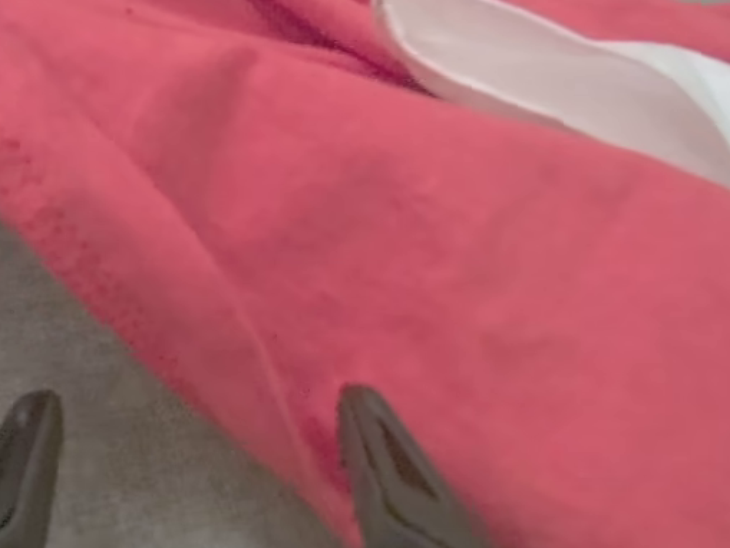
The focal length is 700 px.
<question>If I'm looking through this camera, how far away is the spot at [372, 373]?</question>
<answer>11.6 centimetres</answer>
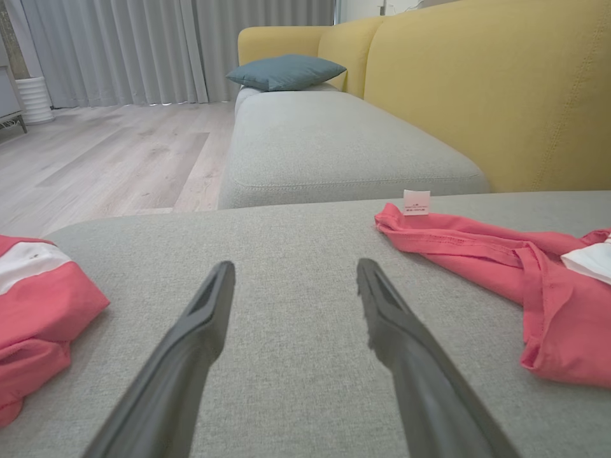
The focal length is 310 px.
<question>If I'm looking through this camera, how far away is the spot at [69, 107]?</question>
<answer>325.5 centimetres</answer>
